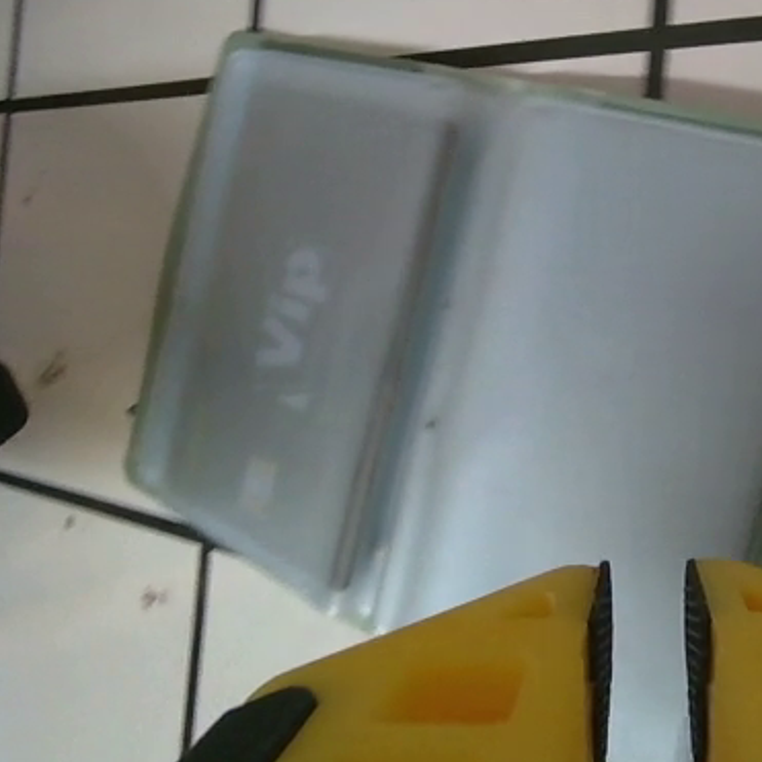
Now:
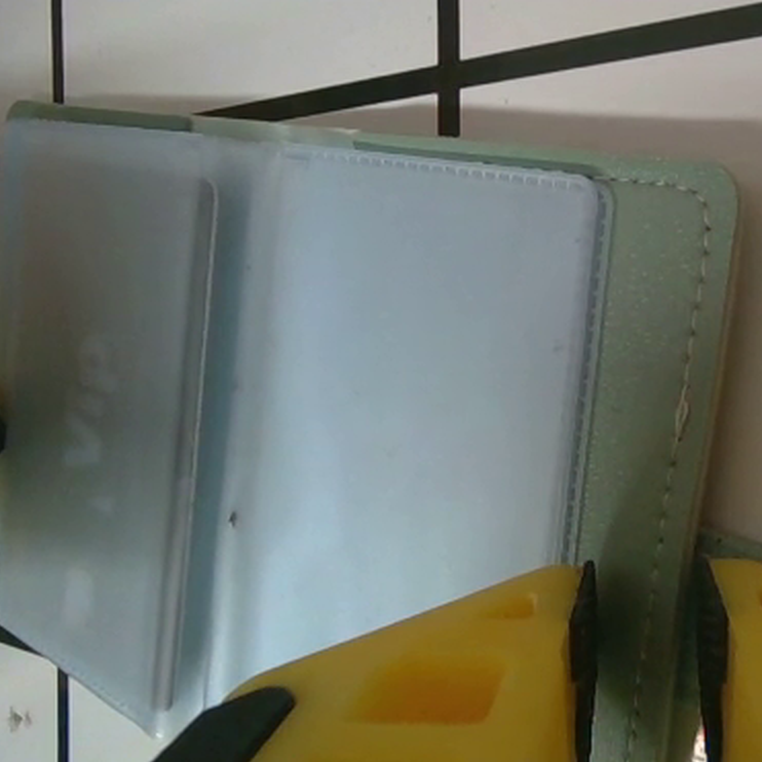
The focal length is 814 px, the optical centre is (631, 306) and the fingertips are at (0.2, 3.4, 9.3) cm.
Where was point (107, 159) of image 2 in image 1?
[339, 93]
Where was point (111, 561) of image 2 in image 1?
[298, 454]
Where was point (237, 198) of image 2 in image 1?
[473, 140]
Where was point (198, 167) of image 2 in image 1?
[437, 109]
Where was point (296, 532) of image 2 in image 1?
[494, 442]
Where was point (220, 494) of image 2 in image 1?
[416, 403]
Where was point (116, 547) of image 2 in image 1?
[304, 441]
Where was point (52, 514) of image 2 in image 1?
[237, 408]
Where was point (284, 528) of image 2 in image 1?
[482, 437]
